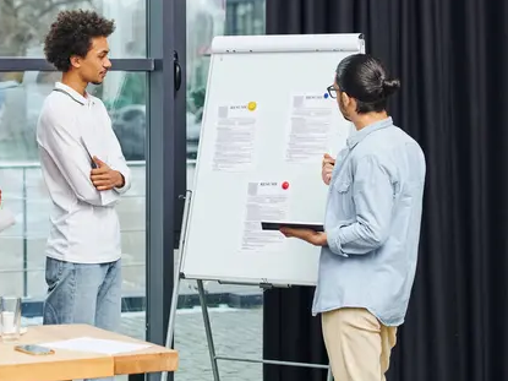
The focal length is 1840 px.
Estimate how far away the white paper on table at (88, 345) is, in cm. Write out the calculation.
Edges: (41, 344), (150, 346)
Physical size ~ 29.3 cm
Apparent size = sqrt((150 - 41)**2 + (346 - 344)**2) = 109 px
Distance from the camera = focal length * physical size / apparent size = 1840 * 29.3 / 109 = 494.6 cm
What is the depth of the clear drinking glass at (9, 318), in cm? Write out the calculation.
Edges: (10, 296), (10, 339)
Physical size ~ 11.7 cm
Apparent size = 339 - 296 = 43 px
Distance from the camera = focal length * physical size / apparent size = 1840 * 11.7 / 43 = 500.7 cm
